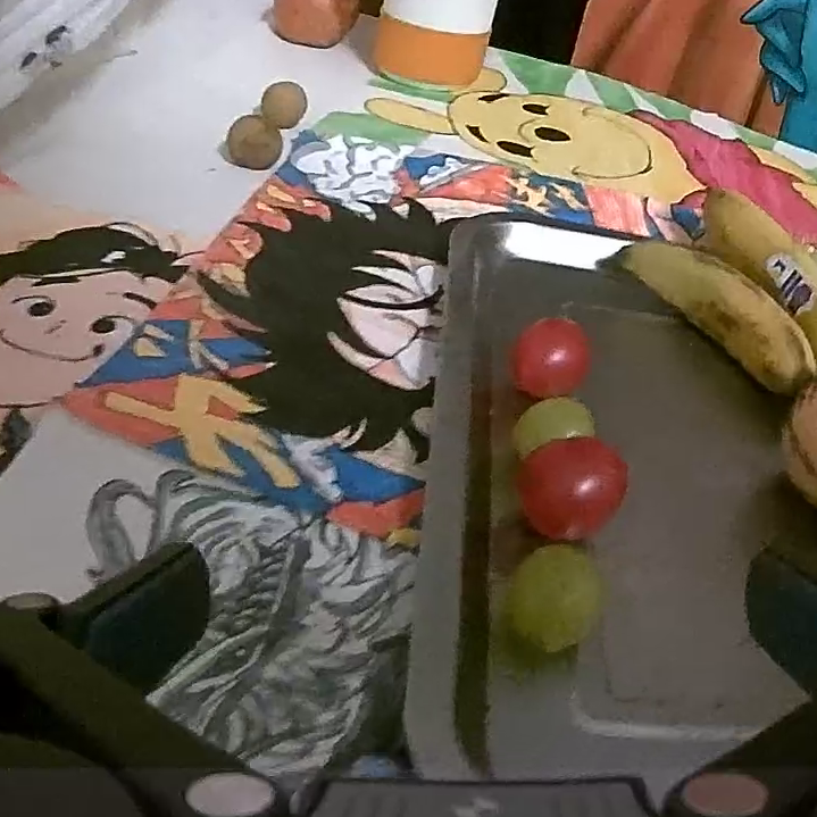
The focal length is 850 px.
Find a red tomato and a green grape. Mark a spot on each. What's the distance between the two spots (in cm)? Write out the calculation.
Red tomato: at (573, 486), depth ≈ 23.7 cm
Green grape: at (556, 597), depth ≈ 20.8 cm
Difference across the image ≈ 2.5 cm
Depth difference = 23.7 - 20.8 = 2.9 cm
Distance = sqrt(difference across the image^2 + depth difference^2) = sqrt(2.5^2 + 2.9^2) = 3.8 cm
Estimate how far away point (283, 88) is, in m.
0.454
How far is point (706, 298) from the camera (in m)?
0.357
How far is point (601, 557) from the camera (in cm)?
25.0
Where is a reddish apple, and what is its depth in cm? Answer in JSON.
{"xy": [317, 6], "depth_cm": 56.8}
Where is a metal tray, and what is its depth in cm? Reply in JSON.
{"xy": [459, 356], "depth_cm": 29.5}
